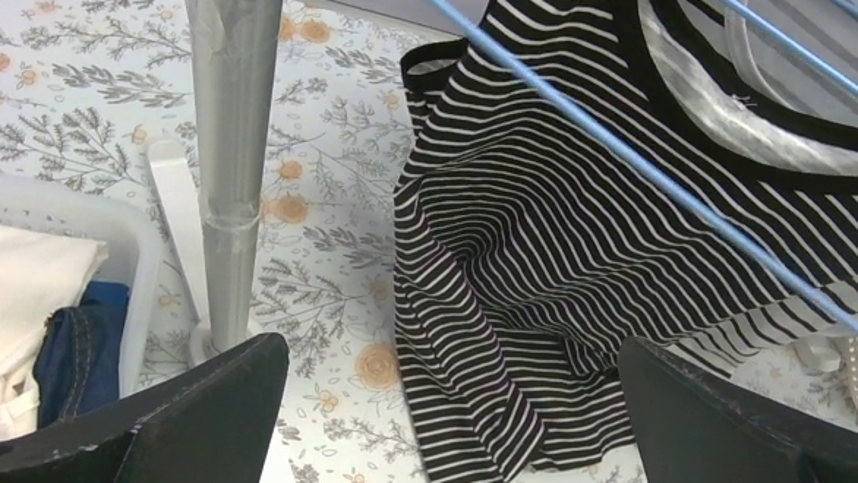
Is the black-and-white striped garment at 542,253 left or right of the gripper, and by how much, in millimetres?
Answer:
Right 61 mm
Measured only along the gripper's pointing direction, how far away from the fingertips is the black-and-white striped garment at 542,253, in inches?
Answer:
7.7 in
